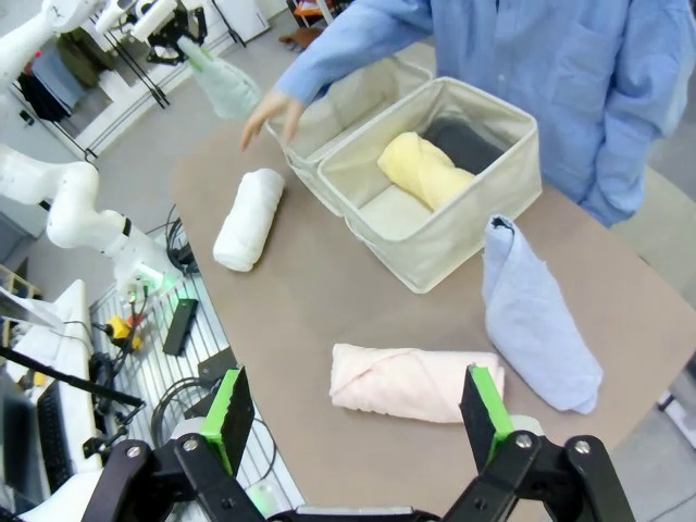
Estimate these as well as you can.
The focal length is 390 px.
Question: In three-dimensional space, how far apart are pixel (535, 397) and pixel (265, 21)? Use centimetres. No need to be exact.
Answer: 419 cm

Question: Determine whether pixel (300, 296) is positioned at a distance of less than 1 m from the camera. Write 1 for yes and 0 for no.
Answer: 1

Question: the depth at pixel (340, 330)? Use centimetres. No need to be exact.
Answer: 60 cm

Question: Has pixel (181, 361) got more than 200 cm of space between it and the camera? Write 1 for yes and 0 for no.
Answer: 0

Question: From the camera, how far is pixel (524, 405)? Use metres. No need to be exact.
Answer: 0.45 m

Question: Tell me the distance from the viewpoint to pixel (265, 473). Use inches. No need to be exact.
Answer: 26 in

